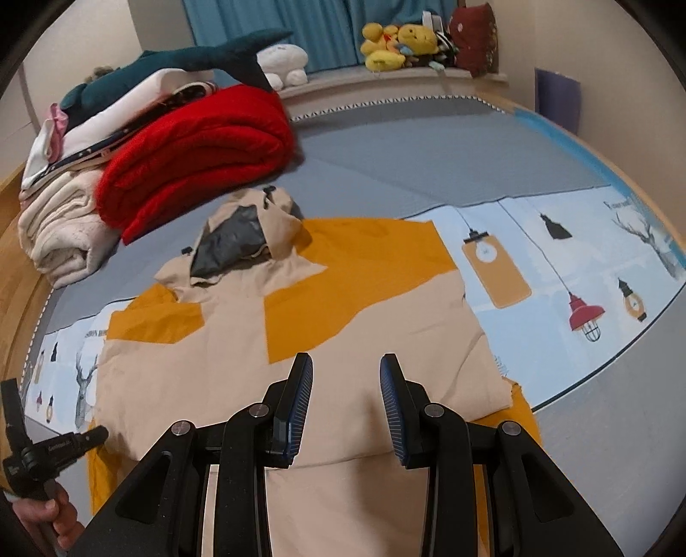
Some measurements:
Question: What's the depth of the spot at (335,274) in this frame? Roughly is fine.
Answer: 0.34m

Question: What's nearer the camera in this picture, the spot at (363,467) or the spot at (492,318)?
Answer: the spot at (363,467)

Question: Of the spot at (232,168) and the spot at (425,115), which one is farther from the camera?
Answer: the spot at (425,115)

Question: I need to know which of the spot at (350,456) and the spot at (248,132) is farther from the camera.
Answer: the spot at (248,132)

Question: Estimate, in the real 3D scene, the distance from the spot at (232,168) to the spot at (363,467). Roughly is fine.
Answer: 0.63m

